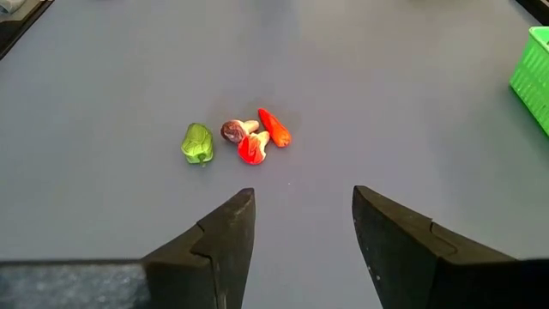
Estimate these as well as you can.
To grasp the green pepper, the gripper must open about 0.026 m.
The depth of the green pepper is 0.242 m.
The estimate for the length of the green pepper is 0.038 m.
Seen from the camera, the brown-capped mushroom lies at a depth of 0.251 m.
